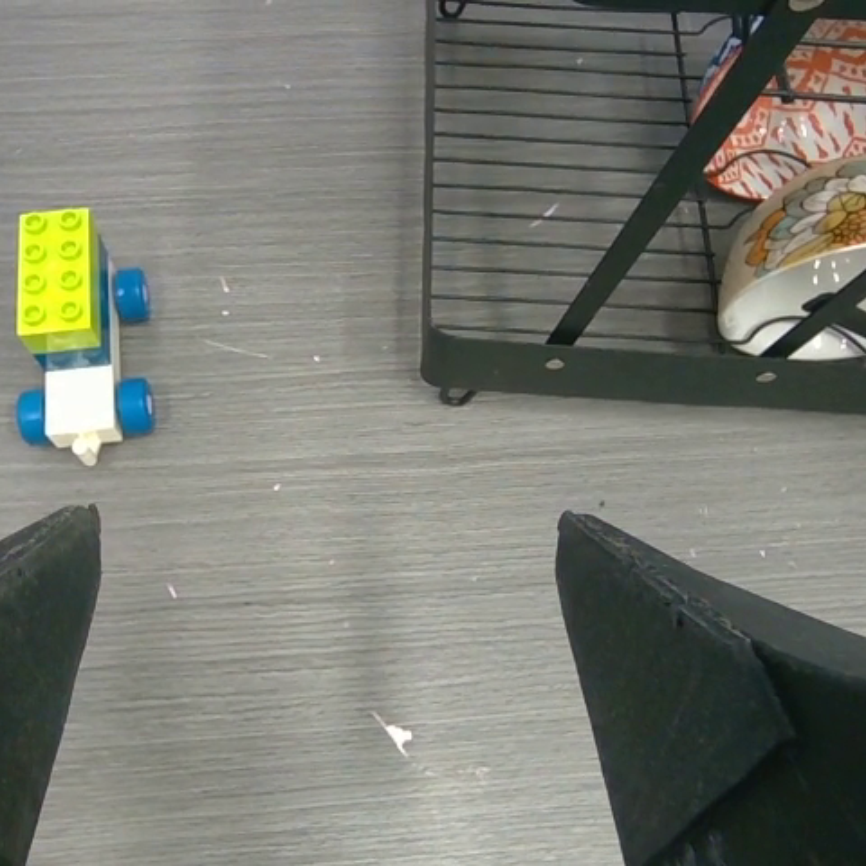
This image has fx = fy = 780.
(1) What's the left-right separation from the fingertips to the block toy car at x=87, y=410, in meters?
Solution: 0.115 m left or so.
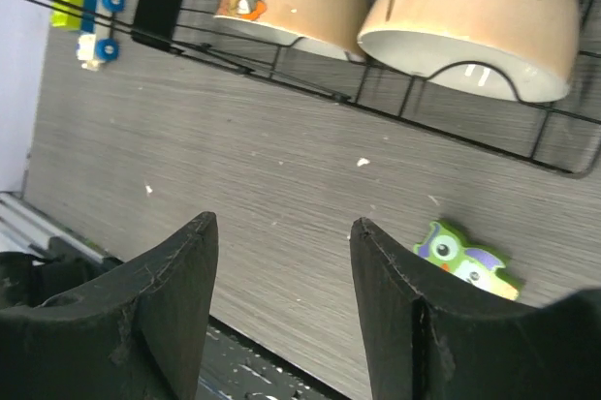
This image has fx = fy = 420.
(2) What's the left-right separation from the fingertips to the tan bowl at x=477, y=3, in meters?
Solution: 0.086 m right or so.
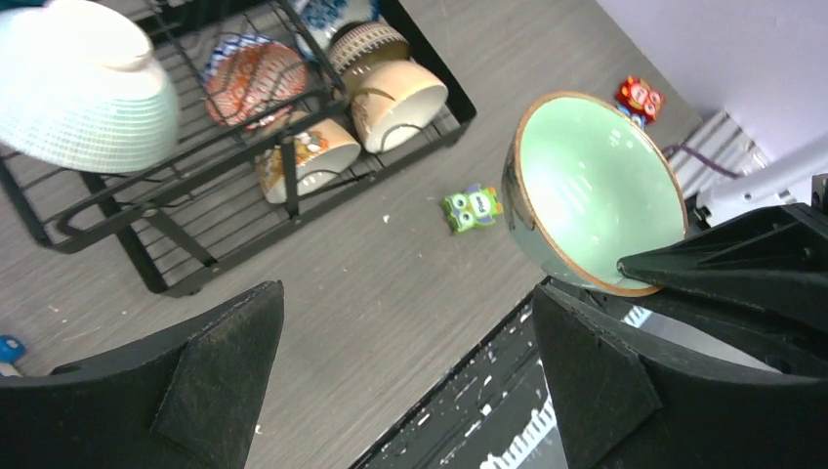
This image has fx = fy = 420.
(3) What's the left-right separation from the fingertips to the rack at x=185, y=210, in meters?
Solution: 0.262 m left or so.
